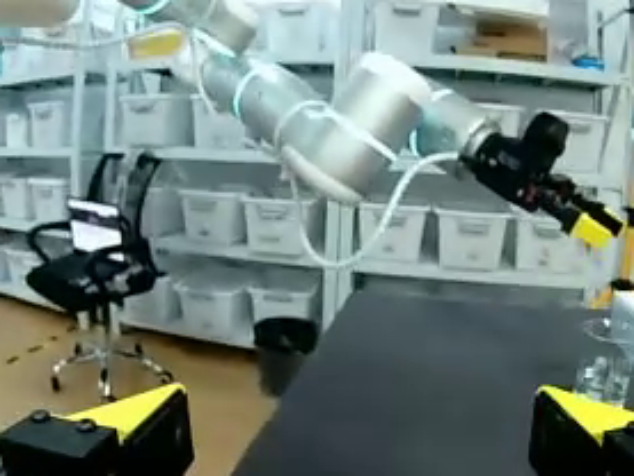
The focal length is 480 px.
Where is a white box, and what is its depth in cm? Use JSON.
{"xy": [474, 232], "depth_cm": 183.6}
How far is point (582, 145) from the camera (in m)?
1.76
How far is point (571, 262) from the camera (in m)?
1.84
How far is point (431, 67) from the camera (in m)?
1.93
